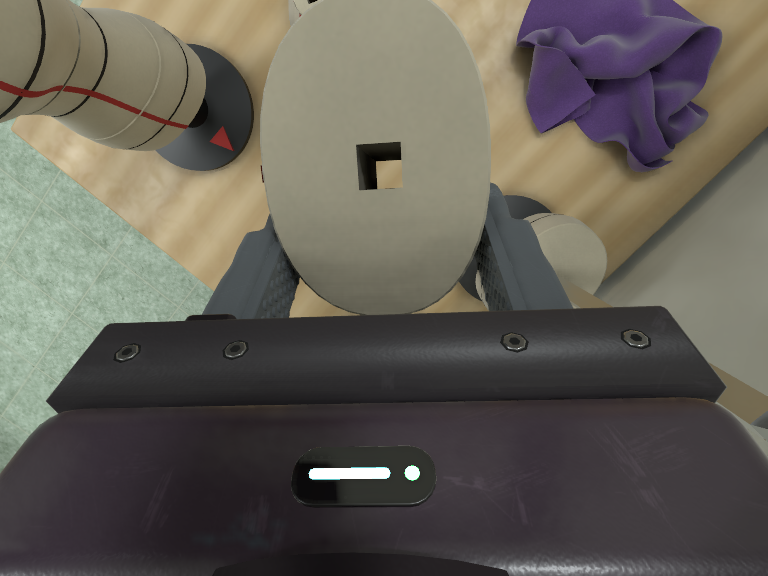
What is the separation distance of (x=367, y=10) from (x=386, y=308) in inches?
3.25

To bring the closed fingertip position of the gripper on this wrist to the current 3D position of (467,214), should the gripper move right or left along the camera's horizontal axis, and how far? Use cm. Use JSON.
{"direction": "right", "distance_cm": 2.3}

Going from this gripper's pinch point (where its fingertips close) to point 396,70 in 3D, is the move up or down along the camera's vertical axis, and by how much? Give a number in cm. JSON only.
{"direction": "up", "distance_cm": 2.8}

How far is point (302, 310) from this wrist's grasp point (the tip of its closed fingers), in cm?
42.2

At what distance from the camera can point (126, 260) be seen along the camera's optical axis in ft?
4.495

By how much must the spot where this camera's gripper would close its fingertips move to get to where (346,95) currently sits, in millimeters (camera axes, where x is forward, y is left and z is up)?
(-48, 12, 23)

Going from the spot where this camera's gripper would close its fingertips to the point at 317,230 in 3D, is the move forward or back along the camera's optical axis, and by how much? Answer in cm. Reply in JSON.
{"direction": "back", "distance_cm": 3.9}

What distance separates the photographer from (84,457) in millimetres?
59

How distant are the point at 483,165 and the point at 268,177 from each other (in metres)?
0.062

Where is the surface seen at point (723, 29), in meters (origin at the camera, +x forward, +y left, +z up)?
(0.457, -0.383, 0.292)

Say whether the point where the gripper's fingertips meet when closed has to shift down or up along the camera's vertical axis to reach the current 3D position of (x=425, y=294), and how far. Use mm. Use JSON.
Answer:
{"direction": "down", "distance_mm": 33}

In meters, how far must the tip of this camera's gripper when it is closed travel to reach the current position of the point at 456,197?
0.048

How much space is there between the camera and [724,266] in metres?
0.402

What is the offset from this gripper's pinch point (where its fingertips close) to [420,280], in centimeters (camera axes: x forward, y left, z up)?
(-3.7, -1.0, -2.9)

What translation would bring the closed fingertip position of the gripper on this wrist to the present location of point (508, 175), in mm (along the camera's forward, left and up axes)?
(345, -154, 110)

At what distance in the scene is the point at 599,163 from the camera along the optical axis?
498 millimetres

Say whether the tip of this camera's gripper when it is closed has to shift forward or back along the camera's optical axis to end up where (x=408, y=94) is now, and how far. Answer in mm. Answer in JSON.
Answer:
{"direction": "back", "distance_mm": 49}

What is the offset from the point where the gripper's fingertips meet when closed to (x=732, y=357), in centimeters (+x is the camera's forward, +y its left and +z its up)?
(16.9, -28.3, -8.8)

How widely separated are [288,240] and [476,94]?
0.068m

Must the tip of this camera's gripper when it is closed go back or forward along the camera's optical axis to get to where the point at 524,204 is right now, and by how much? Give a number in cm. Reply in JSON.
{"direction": "forward", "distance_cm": 34.3}
